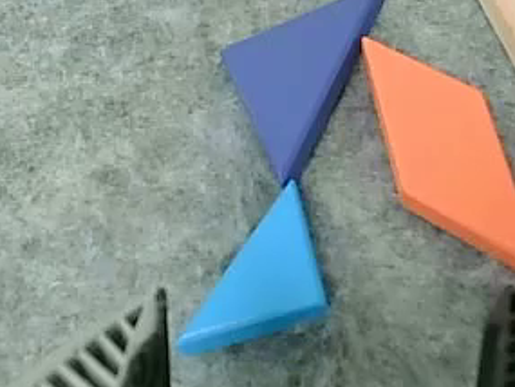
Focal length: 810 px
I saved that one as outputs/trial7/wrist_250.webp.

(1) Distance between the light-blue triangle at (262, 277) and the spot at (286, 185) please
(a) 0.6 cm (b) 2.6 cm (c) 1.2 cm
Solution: b
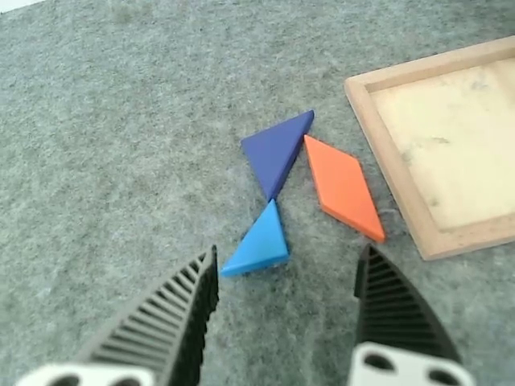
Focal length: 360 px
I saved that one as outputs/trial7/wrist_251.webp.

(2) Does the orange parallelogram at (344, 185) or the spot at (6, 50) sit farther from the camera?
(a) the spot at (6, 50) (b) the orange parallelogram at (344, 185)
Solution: a
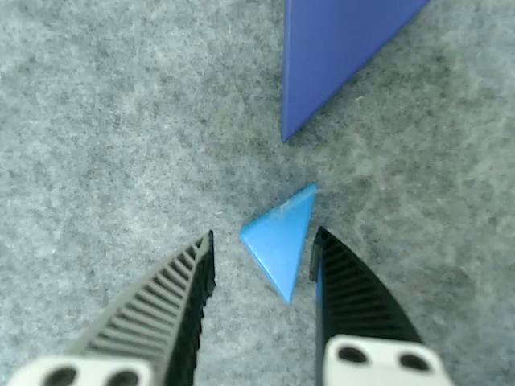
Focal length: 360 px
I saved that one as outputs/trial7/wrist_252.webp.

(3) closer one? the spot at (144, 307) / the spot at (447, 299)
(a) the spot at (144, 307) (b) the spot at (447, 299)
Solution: a
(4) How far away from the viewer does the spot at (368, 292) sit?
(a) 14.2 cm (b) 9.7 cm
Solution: b
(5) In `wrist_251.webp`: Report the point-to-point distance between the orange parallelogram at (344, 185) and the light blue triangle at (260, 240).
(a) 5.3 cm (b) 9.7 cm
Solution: a
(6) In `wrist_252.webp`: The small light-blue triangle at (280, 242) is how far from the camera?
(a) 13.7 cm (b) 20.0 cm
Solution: a
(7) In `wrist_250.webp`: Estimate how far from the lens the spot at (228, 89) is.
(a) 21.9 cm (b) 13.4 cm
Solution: a
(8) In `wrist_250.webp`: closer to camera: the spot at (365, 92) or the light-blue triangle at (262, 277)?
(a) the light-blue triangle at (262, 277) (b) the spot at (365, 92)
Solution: a
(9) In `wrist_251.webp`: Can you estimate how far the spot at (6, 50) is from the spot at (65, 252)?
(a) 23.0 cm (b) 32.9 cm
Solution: a
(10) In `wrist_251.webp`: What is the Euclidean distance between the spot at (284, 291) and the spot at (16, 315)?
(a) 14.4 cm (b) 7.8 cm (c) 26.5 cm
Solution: a
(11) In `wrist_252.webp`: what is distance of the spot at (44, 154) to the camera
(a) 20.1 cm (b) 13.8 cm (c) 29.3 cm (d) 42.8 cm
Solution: b
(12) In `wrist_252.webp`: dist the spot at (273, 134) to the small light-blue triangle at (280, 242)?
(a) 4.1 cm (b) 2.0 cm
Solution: a
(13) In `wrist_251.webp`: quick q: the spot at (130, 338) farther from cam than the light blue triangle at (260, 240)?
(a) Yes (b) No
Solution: b
